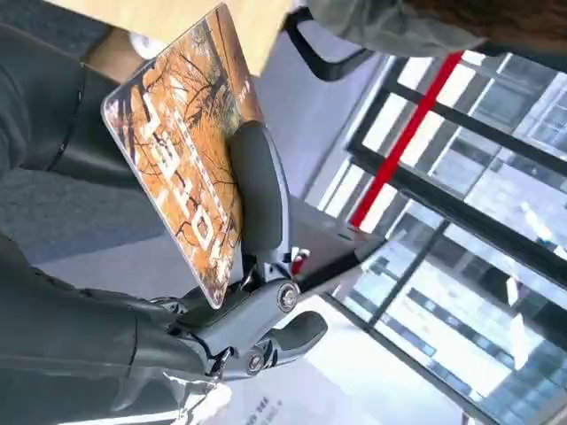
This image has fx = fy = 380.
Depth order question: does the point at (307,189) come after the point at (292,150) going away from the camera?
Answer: yes
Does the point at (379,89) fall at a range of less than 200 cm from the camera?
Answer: no
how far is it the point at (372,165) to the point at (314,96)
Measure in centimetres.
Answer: about 72 cm
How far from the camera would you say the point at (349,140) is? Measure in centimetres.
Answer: about 281 cm
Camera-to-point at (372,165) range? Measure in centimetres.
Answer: about 274 cm
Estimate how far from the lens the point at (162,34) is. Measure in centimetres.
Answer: about 45 cm
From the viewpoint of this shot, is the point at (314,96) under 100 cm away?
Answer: no
